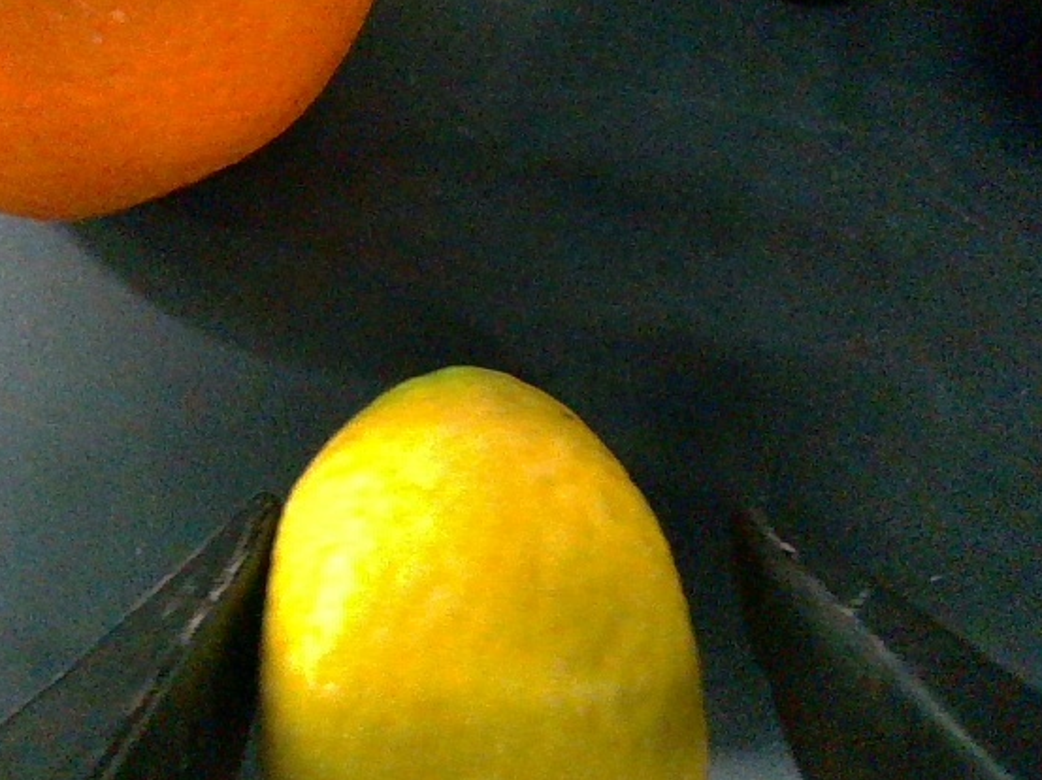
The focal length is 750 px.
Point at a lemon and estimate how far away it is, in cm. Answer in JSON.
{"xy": [481, 630], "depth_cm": 7.0}
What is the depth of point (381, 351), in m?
0.130
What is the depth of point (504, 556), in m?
0.072
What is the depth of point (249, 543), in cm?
8.6
